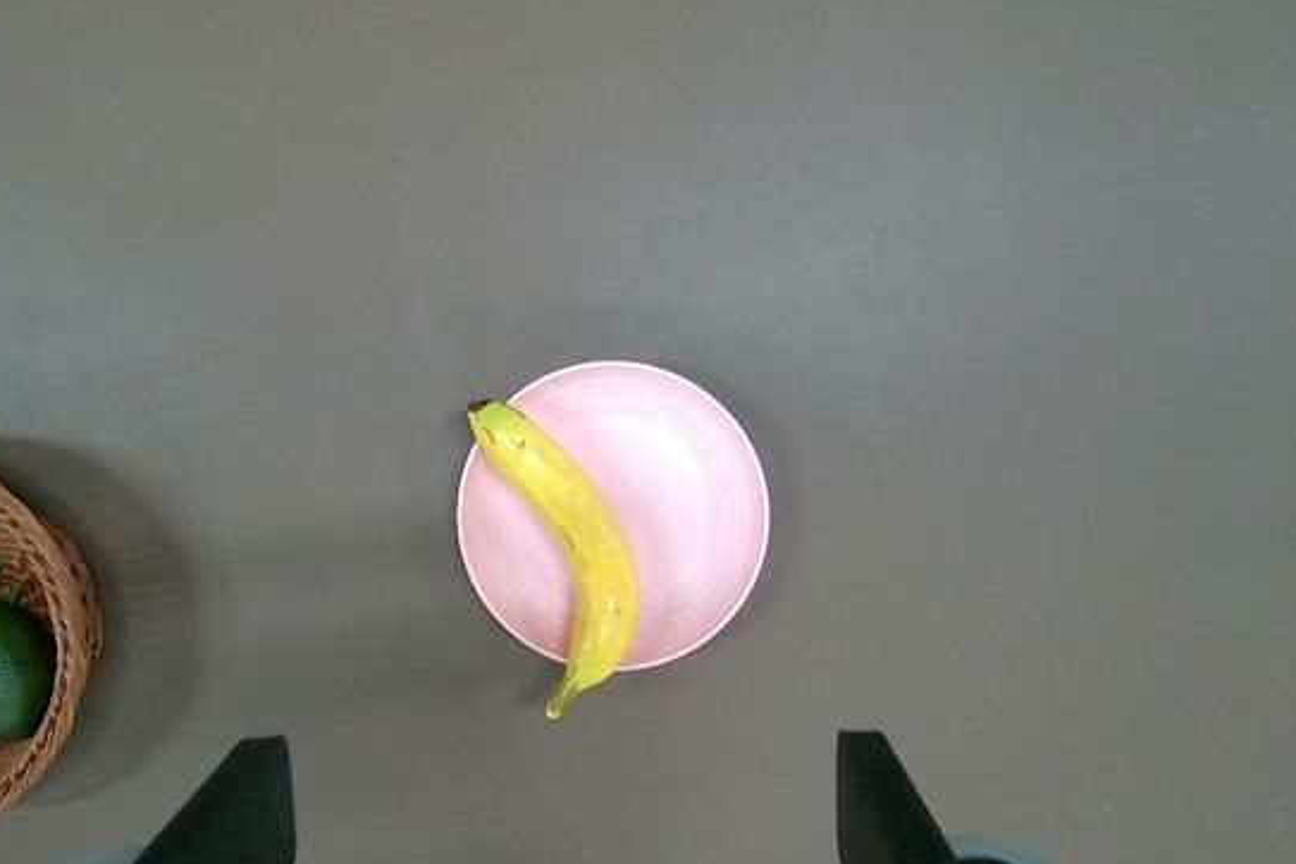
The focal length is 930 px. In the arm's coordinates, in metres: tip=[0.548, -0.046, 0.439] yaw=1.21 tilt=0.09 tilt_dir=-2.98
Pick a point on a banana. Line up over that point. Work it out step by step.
Banana: pixel (528, 457)
Spot straight below the gripper: (636, 482)
Error right in the image: about -0.063 m
Error up in the image: about 0.021 m
Image right, in the arm's axes = (cos(yaw), sin(yaw)) = (cos(1.21), sin(1.21)) = (0.353, 0.936)
Image up, in the arm's axes = (-sin(yaw), cos(yaw)) = (-0.936, 0.353)
Move = error right * image right + error up * image up = -0.063 * (0.353, 0.936) + 0.021 * (-0.936, 0.353) = (-0.042, -0.052) m
Target = tip + move = (0.548, -0.046) + (-0.042, -0.052) = (0.506, -0.098) m
Length of the move = sqrt((-0.042)^2 + (-0.052)^2) = 0.067 m
Already lined up (within 0.02 m)? 0.067 >= 0.02, so no
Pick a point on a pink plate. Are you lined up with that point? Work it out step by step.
Pink plate: pixel (671, 459)
Spot straight below the gripper: (636, 482)
Error right in the image: about 0.023 m
Error up in the image: about 0.015 m
Image right, in the arm's axes = (cos(yaw), sin(yaw)) = (cos(1.21), sin(1.21)) = (0.353, 0.936)
Image up, in the arm's axes = (-sin(yaw), cos(yaw)) = (-0.936, 0.353)
Move = error right * image right + error up * image up = 0.023 * (0.353, 0.936) + 0.015 * (-0.936, 0.353) = (-0.006, 0.027) m
Target = tip + move = (0.548, -0.046) + (-0.006, 0.027) = (0.542, -0.019) m
Length of the move = sqrt((-0.006)^2 + 0.027^2) = 0.028 m
Lined up (within 0.02 m)? 0.028 >= 0.02, so no
